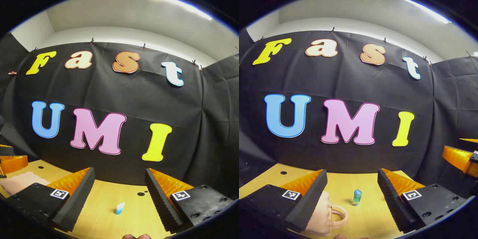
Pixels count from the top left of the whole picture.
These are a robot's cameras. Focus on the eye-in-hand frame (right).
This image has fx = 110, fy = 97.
Query: Ranking the little blue-green bottle near (x=357, y=197) and the surface at (x=361, y=143) by distance from the camera, which comes out farther?
a: the surface at (x=361, y=143)
b: the little blue-green bottle near (x=357, y=197)
Result: a
Query: Which is nearest the camera out of the surface at (x=310, y=187) and the surface at (x=267, y=88)?
a: the surface at (x=267, y=88)
b: the surface at (x=310, y=187)
Result: b
Query: Give me the range from the camera to the surface at (x=289, y=132).
a: 29.2 centimetres
b: 58.6 centimetres
c: 14.5 centimetres
Result: b
Query: Depth to the surface at (x=272, y=161), please.
a: 59.9 centimetres
b: 118.5 centimetres
c: 42.5 centimetres
d: 84.2 centimetres
Result: a
Query: Estimate the real-world distance between the little blue-green bottle near (x=357, y=197) and the surface at (x=387, y=82).
a: 147.1 centimetres
b: 82.8 centimetres
Result: b
Query: Give an estimate of the distance between the surface at (x=289, y=132) and the surface at (x=272, y=161).
a: 85.1 centimetres
b: 39.8 centimetres
c: 58.2 centimetres
Result: b
Query: Report the depth value at the surface at (x=354, y=73).
a: 66.2 centimetres
b: 140.1 centimetres
c: 31.3 centimetres
Result: a
Query: What's the z-distance of the surface at (x=387, y=82) from the camera?
a: 321.6 centimetres
b: 72.9 centimetres
c: 153.2 centimetres
d: 675.3 centimetres
Result: b
